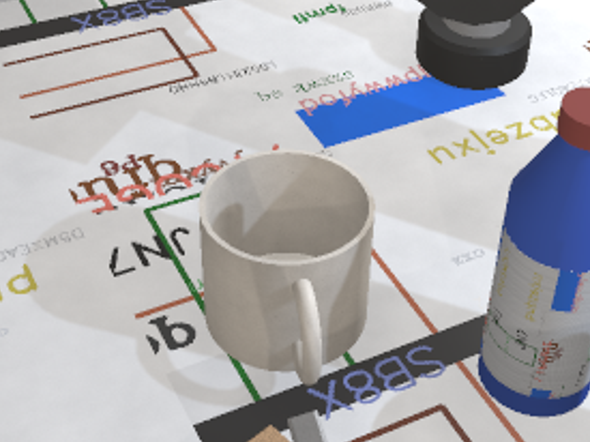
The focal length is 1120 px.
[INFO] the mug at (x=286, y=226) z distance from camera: 63.9 centimeters.
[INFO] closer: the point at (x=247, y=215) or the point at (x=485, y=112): The point at (x=247, y=215).
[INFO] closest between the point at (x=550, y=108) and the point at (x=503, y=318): The point at (x=503, y=318).
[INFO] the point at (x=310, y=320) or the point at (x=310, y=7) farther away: The point at (x=310, y=7).
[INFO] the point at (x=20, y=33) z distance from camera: 83.1 centimeters.
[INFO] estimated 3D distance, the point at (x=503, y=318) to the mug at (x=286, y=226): 15.0 centimeters.
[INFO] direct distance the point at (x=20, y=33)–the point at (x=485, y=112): 34.5 centimeters.
